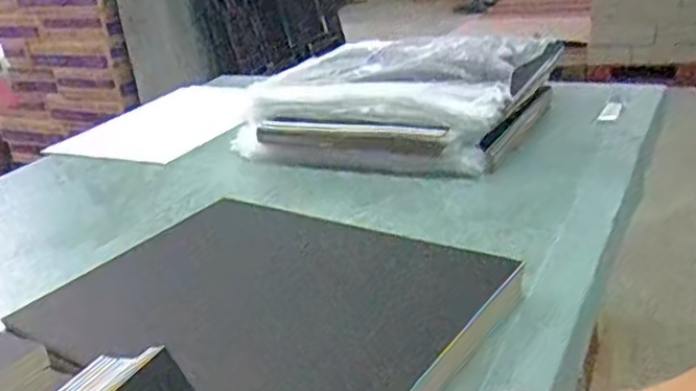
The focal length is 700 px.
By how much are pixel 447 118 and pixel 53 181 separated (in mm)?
842

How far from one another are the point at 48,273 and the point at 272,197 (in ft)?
1.48

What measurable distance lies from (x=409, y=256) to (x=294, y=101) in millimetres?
502

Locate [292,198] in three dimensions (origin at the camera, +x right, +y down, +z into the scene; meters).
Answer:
(-0.110, 0.005, 1.379)

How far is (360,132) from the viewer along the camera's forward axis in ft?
4.06

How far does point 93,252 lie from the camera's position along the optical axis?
1122mm

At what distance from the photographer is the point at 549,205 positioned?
0.96 m

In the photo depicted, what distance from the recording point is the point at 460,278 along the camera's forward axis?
891mm

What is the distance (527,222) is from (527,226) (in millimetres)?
12

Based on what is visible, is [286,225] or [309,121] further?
[309,121]

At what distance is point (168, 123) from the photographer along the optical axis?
1.47m

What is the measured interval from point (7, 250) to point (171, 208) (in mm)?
281

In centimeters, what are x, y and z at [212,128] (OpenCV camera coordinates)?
(-27.5, -13.7, 141.8)

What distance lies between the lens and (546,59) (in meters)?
1.31

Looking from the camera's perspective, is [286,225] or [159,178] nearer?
[286,225]

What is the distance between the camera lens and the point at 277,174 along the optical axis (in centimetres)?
136.9

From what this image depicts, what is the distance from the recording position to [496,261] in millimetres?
836

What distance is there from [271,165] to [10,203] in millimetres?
525

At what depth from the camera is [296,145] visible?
4.365 ft

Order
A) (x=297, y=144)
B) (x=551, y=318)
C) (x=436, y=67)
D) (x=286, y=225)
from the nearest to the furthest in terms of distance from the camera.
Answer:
1. (x=551, y=318)
2. (x=286, y=225)
3. (x=436, y=67)
4. (x=297, y=144)

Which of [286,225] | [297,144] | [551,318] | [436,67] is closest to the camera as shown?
[551,318]

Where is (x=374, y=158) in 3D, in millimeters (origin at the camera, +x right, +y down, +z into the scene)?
(47, -66, 1244)

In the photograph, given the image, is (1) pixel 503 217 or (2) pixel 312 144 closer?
(1) pixel 503 217
